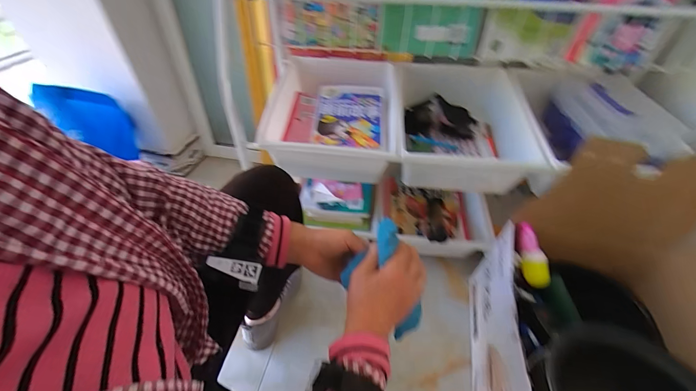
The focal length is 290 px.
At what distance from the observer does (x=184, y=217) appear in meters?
0.34

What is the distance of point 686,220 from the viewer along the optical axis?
537 mm

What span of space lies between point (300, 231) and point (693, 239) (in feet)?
2.36

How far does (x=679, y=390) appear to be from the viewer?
0.42 metres

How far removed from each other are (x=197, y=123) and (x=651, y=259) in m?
1.29

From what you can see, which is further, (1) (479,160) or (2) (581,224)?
(2) (581,224)

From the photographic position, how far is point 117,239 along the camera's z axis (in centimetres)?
21.5

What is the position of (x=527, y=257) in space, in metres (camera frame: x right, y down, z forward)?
(0.370, 0.128, 0.607)

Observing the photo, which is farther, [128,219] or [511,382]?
[511,382]

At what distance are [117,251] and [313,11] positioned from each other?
1.748ft

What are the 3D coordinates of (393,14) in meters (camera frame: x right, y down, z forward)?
(0.078, -0.313, 0.509)

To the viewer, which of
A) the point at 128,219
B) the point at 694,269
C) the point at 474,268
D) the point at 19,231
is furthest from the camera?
the point at 474,268

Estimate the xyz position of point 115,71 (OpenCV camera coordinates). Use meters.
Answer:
(-0.632, -0.336, 0.801)

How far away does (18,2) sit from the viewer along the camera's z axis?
67.1 centimetres

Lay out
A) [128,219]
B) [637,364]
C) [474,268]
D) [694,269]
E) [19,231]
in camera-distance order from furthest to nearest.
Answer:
[474,268] → [694,269] → [637,364] → [128,219] → [19,231]

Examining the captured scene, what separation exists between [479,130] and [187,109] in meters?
0.93

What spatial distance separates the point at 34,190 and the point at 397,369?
711mm

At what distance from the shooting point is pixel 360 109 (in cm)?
69.9

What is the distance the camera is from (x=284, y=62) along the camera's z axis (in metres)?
0.77

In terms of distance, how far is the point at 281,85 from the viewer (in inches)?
32.75

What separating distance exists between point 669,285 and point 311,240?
2.360 ft

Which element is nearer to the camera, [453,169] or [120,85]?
[453,169]

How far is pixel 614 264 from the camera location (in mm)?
637
